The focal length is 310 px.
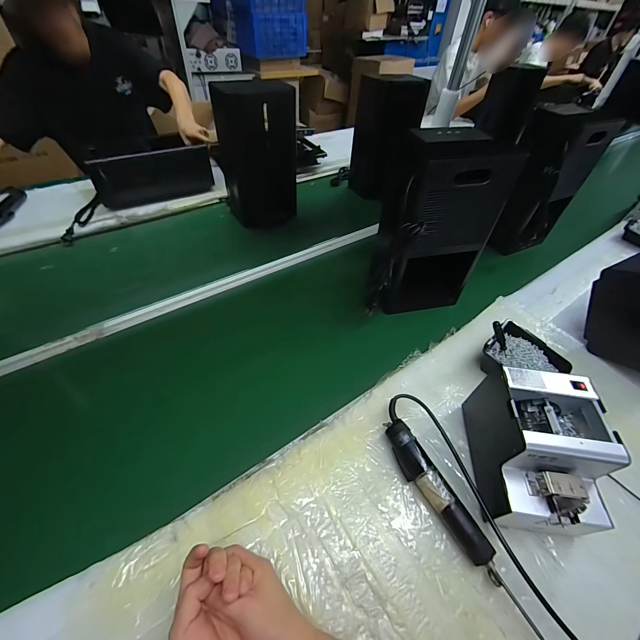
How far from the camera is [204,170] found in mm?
1042

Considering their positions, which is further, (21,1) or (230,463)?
(21,1)

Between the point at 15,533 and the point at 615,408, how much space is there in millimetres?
1044

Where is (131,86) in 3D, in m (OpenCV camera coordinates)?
(-0.730, -0.903, 1.197)

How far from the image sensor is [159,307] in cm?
71.9

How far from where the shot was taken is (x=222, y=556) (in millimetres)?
338

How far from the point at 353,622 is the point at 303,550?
0.091 m

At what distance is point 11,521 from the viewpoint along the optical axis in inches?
19.09

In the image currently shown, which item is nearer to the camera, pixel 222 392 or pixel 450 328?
pixel 450 328

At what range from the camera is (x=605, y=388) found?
2.009ft

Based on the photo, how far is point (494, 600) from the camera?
15.06 inches

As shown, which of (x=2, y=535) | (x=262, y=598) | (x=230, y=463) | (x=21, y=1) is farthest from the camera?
(x=21, y=1)

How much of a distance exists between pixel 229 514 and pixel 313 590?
0.142 m

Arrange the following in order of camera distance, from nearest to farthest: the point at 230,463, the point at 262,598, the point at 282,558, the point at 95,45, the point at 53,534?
1. the point at 262,598
2. the point at 282,558
3. the point at 53,534
4. the point at 230,463
5. the point at 95,45

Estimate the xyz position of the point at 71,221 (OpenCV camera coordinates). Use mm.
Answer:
(-735, -292, 916)

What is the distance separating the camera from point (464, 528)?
41.1 centimetres

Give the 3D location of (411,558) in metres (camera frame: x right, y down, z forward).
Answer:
(0.121, 0.314, 0.406)

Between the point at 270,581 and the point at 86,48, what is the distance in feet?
5.146

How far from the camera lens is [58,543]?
526mm

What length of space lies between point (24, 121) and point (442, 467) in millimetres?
1629

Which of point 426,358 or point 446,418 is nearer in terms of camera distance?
point 446,418

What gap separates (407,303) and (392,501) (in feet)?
1.504

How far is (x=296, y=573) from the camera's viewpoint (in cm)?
38.9
